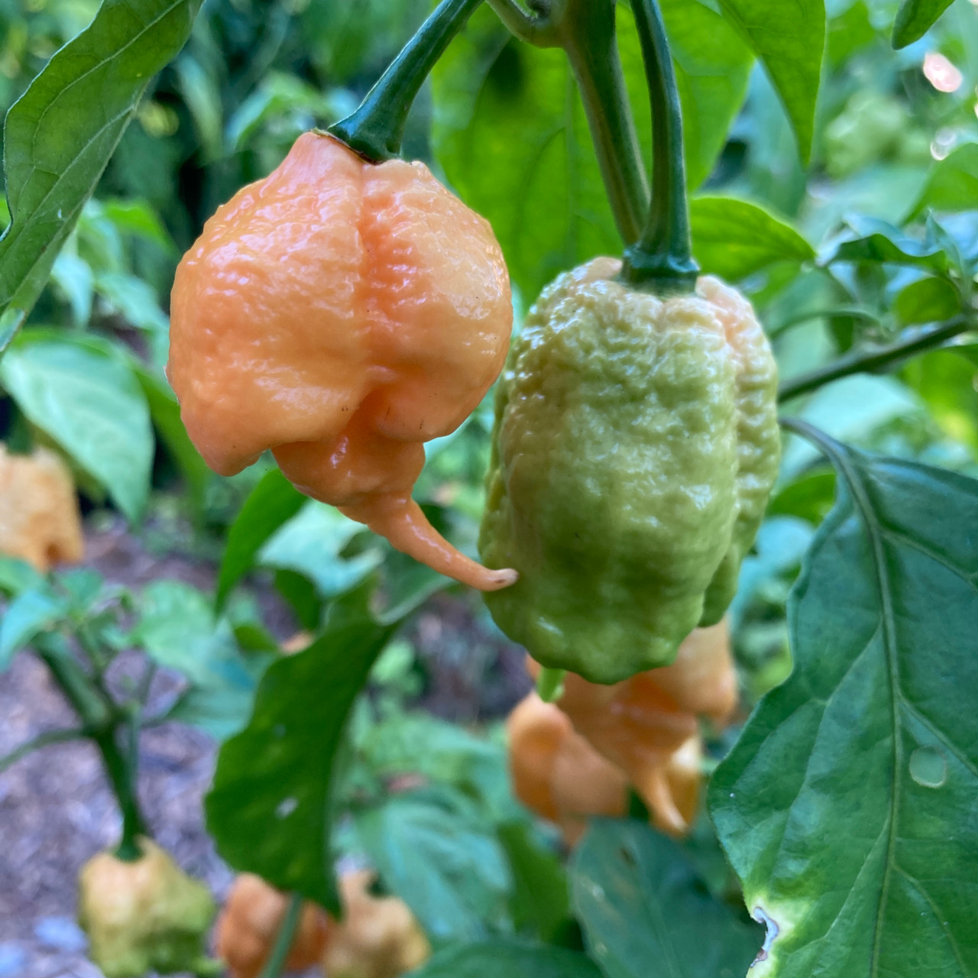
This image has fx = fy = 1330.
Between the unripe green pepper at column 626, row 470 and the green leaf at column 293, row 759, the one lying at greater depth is the green leaf.
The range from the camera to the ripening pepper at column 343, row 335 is 14.0 cm.
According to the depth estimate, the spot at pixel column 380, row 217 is 14.2 cm from the camera.
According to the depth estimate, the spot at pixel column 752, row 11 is 16.9 cm from the camera.
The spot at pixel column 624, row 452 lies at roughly 15.2 cm from the camera.
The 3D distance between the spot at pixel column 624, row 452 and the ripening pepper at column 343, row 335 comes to 3.5 cm.
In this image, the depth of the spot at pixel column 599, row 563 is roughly 15.5 cm.
